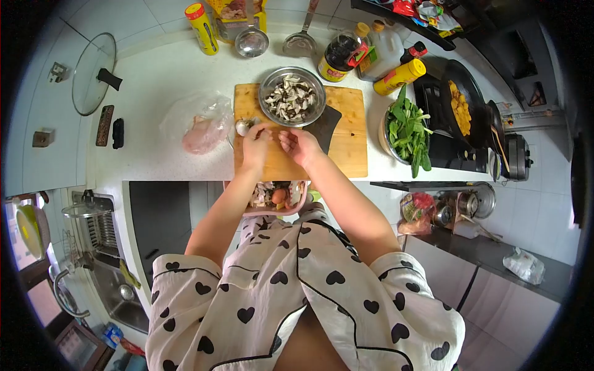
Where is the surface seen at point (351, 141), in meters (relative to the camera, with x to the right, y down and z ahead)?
(0.182, -0.121, 0.565)

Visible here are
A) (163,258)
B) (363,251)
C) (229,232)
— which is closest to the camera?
(163,258)

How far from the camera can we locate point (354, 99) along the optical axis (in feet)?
1.82

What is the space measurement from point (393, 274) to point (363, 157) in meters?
0.43

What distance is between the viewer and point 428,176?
0.84 metres

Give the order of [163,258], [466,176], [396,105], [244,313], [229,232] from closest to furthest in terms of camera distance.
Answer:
[244,313] → [163,258] → [229,232] → [396,105] → [466,176]

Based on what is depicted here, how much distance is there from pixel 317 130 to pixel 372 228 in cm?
34.7

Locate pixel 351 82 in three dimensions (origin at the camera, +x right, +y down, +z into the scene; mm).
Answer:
(203, -338, 570)

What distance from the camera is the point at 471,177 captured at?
0.86 metres

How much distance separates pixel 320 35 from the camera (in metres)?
0.51

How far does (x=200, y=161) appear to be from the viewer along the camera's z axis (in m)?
0.52

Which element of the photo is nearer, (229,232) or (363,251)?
(363,251)

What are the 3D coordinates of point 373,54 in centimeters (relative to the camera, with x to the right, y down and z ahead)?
(23.8, -37.3, 43.5)

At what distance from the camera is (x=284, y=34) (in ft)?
1.66

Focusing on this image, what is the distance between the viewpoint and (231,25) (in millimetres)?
386

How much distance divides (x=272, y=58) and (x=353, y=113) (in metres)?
0.32

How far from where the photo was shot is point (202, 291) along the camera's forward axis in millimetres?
210

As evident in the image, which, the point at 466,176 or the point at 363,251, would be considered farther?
the point at 466,176

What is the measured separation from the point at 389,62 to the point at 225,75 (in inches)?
19.79

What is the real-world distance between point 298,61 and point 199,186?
3.500 feet

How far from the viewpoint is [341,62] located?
1.419 ft

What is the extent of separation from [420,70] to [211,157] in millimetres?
651
